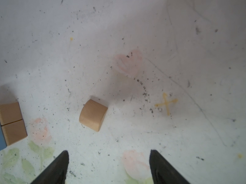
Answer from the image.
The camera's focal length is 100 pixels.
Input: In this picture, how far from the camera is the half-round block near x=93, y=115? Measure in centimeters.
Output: 13.3
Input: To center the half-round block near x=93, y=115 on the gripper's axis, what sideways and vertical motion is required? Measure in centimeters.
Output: 1.9 left, 0.9 up
